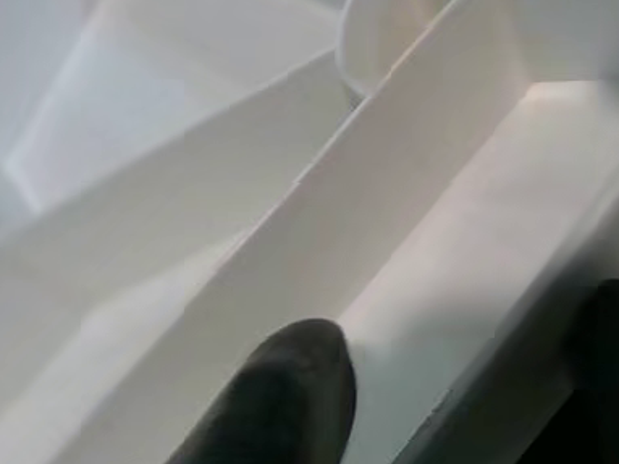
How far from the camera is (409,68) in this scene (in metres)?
0.123

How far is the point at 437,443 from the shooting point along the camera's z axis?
8.4cm

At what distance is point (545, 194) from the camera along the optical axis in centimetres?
12.0

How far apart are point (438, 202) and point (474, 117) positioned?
0.061 feet

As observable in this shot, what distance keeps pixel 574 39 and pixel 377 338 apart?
6.9 cm

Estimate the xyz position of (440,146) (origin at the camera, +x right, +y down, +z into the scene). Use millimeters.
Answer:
(26, -17, 130)

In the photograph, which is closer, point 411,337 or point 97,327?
point 411,337

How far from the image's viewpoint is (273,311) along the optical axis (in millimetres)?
117

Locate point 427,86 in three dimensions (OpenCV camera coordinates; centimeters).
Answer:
(2.2, -2.8, 12.4)

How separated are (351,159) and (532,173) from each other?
35 millimetres

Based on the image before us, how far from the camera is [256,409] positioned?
7.2cm

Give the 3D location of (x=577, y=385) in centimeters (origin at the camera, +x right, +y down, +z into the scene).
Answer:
(3.8, 2.2, 8.8)

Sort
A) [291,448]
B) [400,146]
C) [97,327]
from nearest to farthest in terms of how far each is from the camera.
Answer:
[291,448] → [400,146] → [97,327]

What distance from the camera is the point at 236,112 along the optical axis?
0.508ft

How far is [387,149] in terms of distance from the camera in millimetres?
125

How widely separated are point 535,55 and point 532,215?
35 mm

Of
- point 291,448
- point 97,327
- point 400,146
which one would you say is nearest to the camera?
point 291,448

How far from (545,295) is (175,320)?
6.0 centimetres

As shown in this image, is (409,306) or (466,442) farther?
(409,306)

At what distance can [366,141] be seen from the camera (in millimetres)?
123

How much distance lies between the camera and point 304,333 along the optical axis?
0.096m
